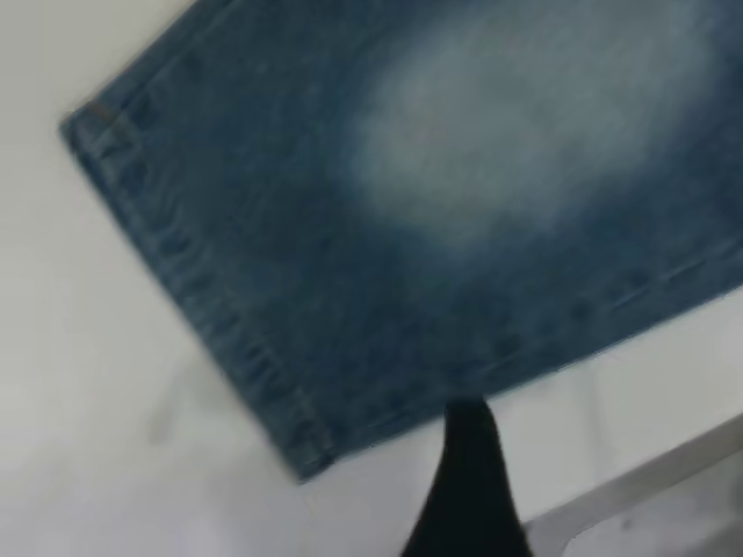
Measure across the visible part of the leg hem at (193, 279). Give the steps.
True size ≈ 17.8 cm
Edges: (79, 109), (322, 471)
Size in pixels = √((322 − 79)² + (471 − 109)²) = 436 px
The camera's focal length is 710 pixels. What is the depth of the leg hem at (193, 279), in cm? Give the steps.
Distance = focal length × true size / size in pixels = 710 × 17.8 / 436 = 29.0 cm
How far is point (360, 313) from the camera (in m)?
0.300
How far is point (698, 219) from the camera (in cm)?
30.5
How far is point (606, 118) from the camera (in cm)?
29.9
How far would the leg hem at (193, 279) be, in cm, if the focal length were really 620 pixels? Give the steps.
Distance = focal length × true size / size in pixels = 620 × 17.8 / 436 = 25.3 cm
